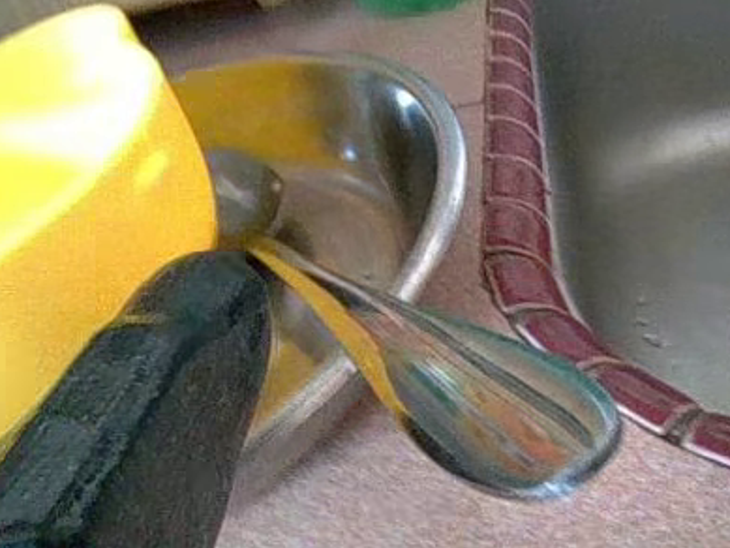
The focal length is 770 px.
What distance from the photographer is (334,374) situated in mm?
131

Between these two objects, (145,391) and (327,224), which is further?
(327,224)

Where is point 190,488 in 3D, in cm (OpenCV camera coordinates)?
(-1.7, 2.1, 7.8)

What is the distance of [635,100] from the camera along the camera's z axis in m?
0.375

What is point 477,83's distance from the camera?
23.8cm

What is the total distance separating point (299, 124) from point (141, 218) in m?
0.080

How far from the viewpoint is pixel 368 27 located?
0.956ft

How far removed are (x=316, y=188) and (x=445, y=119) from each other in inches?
2.09

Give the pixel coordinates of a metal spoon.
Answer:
(417, 385)

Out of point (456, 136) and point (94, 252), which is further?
point (456, 136)

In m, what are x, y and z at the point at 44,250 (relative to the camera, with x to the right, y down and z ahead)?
(-0.050, -0.004, 0.125)

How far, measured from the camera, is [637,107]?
1.238 feet

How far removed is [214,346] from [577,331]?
0.307ft

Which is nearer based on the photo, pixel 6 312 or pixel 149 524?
pixel 149 524

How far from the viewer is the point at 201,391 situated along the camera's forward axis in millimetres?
80

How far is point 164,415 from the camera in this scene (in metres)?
0.072

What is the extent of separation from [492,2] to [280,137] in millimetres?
116

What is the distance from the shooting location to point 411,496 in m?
0.132
